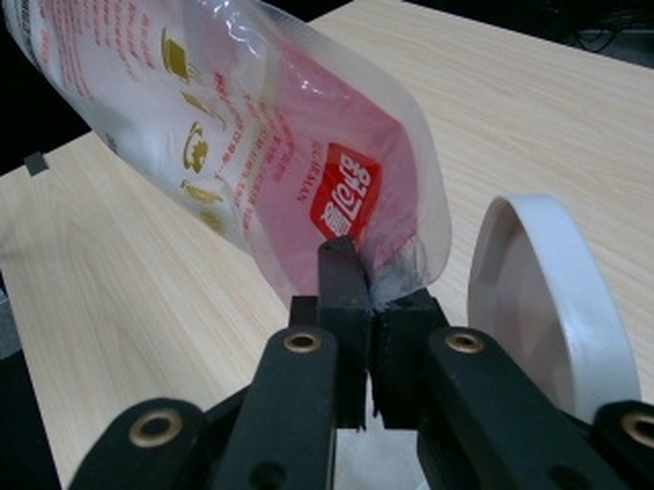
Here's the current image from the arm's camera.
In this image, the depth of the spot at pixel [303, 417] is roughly 2 inches.
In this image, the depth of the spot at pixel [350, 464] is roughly 10 inches.
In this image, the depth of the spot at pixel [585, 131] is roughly 15 inches.
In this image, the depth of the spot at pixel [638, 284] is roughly 11 inches.
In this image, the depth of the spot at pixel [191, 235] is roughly 15 inches.
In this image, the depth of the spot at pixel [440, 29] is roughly 22 inches.
